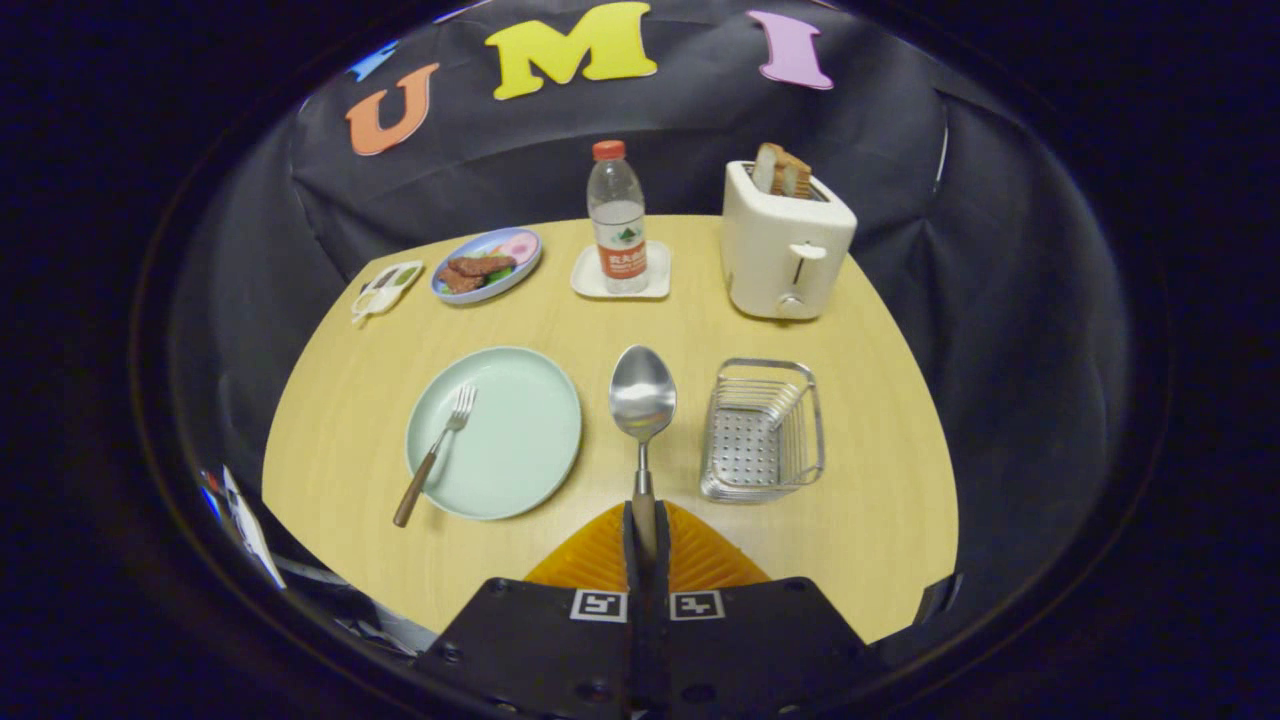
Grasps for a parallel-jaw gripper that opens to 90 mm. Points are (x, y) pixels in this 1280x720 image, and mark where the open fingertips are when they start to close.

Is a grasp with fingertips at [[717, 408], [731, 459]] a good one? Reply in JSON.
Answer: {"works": false, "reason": "too_narrow"}

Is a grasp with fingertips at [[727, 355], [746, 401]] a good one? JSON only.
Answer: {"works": true}

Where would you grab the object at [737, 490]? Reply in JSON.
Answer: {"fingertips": [[780, 419], [825, 424]]}

